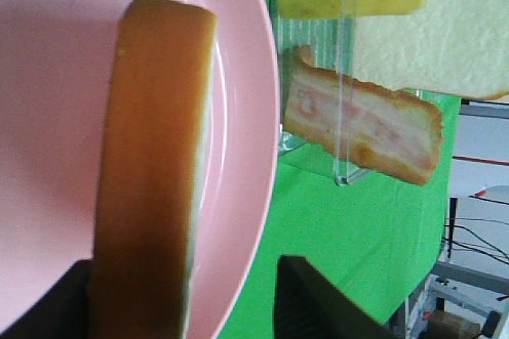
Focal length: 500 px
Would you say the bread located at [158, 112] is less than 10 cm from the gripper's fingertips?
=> yep
